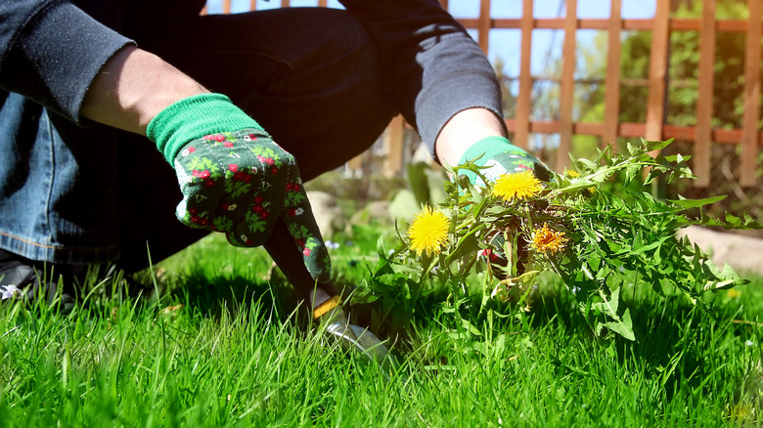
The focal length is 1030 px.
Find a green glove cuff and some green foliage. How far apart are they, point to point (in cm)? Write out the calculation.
Green glove cuff: pixel (195, 122), depth ≈ 90.4 cm
Green foliage: pixel (576, 240), depth ≈ 90.3 cm
Gap in the image plane ≈ 35.1 cm
Depth gap = 90.4 − 90.3 = 0.1 cm
Straight-line distance = √(gap in the image plane² + depth gap²) = √(35.1² + 0.1²) = 35.1 cm
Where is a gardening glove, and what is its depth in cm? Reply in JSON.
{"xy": [235, 176], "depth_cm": 87.5}
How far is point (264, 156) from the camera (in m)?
0.893
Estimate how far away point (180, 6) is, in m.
1.226
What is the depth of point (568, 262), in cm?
89.6
